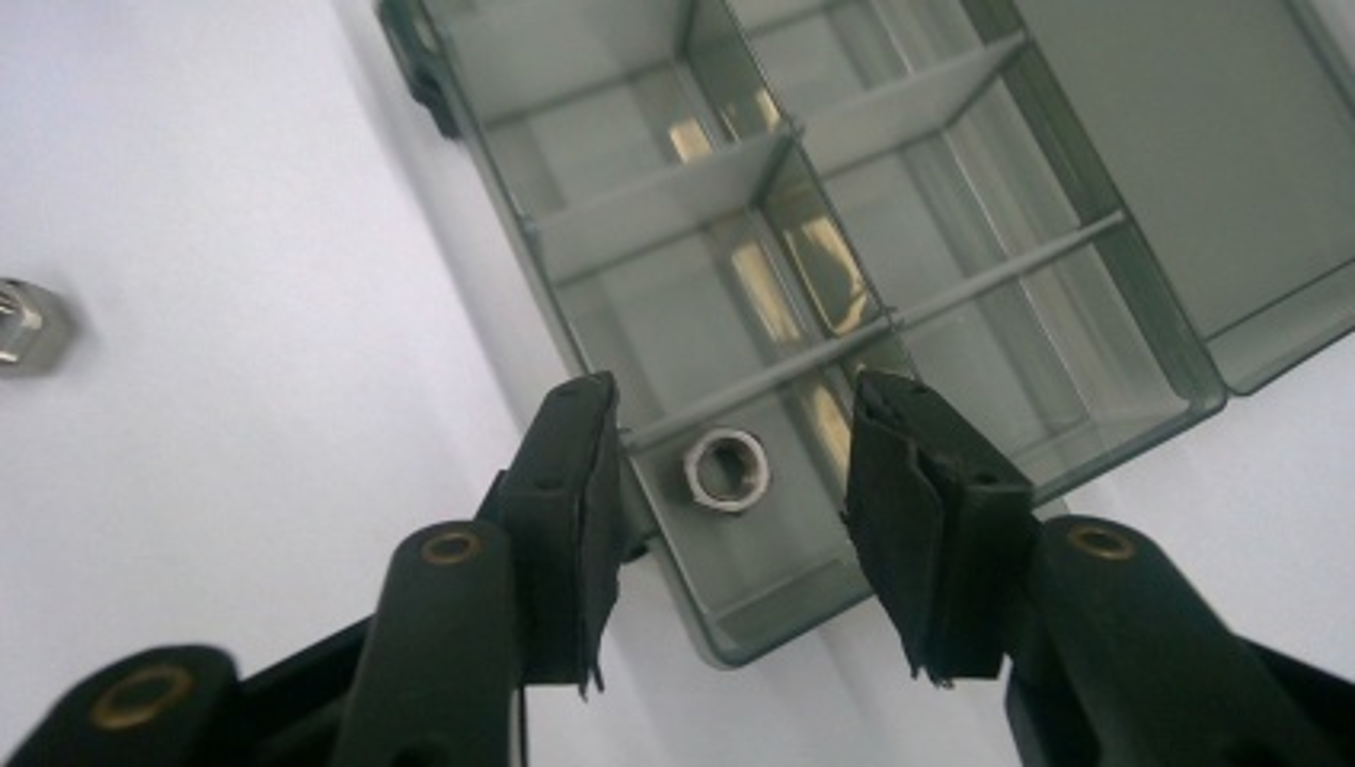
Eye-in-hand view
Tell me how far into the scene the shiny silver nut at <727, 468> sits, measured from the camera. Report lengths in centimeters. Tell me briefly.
Roughly 17.5 centimeters.
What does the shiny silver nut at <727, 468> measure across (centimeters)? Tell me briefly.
2.0 centimeters or so.
